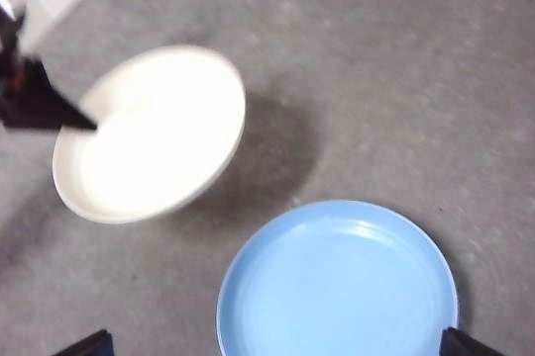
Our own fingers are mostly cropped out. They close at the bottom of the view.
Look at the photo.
Input: What direction, left or right, puts the gripper in line with the blue plate at (x=338, y=302)? Answer in a sentence.
Output: To line up with the blue plate at (x=338, y=302), the gripper must shift right.
Input: In end-effector terms, how much left/right and up/down until the tool tip points at the white plate at (x=167, y=108)? In centimeters, please. Answer in a sentence.
Output: Aiming the tool tip at the white plate at (x=167, y=108) without moving forward requires 11.3 centimeters to the left and 2.8 centimeters up.
Input: What's the camera's distance to the blue plate at (x=338, y=302)? In centimeters, please. Answer in a sentence.
Output: The photo places the blue plate at (x=338, y=302) at a depth of 39.2 centimeters.
Input: What's the forward offset of the white plate at (x=167, y=108) from the fingertips along the tool axis? In centimeters, please. Answer in a sentence.
Output: The gripper's remaining advance to be level with the white plate at (x=167, y=108) is 37.7 centimeters.
